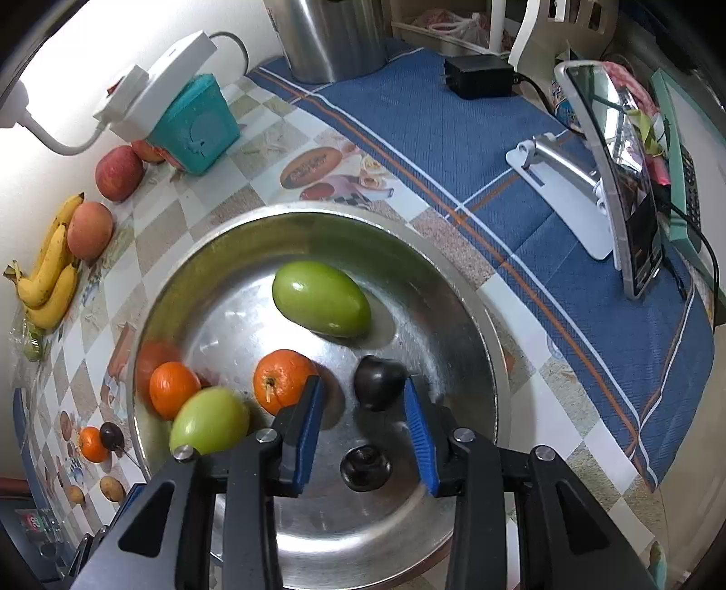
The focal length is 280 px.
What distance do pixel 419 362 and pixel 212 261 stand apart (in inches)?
5.57

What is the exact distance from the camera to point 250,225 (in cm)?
15.2

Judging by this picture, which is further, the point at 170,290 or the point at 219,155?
the point at 219,155

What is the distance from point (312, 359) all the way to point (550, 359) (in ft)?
0.464

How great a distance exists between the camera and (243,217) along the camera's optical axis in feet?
0.501

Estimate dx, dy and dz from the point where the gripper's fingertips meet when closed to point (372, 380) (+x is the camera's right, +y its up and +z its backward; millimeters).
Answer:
(4, 5, 2)

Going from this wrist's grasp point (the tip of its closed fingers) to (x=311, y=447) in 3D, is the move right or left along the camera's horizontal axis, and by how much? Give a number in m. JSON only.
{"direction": "left", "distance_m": 0.018}

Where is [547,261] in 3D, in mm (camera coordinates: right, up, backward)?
(122, 33, -151)

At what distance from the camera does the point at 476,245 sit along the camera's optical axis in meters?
0.160

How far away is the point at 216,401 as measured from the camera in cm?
12.9

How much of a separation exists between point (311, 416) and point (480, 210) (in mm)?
161

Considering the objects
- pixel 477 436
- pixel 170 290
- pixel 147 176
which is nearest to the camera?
pixel 477 436

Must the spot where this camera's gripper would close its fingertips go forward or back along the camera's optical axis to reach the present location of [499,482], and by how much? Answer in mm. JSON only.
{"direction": "back", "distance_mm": 74}

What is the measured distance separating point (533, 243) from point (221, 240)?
0.663 feet

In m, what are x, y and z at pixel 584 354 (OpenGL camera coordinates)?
(0.140, -0.027, -0.132)

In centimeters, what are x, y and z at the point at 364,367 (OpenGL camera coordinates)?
(0.1, -2.6, -13.1)

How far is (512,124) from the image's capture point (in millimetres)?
186

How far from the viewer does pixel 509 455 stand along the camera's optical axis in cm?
7.0

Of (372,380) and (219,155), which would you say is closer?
(372,380)

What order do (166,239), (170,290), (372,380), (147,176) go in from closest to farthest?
(372,380) → (170,290) → (166,239) → (147,176)

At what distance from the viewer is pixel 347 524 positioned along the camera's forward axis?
5.03 inches

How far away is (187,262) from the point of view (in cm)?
15.2

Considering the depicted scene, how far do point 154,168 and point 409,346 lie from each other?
369mm

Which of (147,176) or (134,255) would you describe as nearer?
(134,255)

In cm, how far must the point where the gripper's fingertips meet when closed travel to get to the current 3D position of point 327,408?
3.3

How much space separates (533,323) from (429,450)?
11.2cm

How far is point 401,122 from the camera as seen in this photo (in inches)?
7.77
